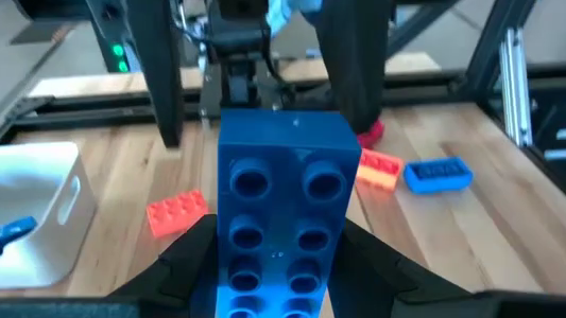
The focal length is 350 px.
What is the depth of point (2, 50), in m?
2.94
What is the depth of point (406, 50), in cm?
65.5
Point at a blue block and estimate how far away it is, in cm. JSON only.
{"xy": [288, 149], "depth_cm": 7.8}
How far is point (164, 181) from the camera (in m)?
0.44
